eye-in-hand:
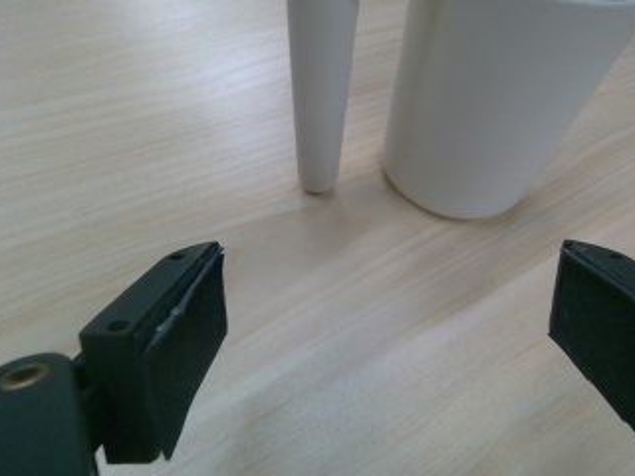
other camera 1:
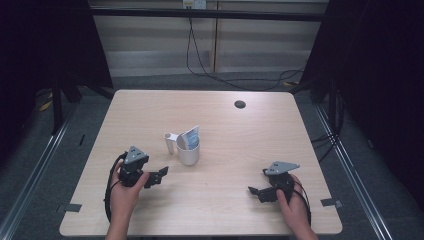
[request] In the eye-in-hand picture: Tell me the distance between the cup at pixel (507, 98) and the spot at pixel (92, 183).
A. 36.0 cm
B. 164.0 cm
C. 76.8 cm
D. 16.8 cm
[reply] D.
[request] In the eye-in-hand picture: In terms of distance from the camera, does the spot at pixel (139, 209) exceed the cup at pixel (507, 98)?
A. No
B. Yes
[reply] B.
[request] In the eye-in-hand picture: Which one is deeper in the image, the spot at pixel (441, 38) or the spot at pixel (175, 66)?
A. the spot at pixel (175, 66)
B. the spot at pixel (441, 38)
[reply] A.
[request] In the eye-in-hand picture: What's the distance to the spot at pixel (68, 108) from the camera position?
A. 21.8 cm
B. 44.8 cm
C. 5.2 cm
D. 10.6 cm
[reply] A.
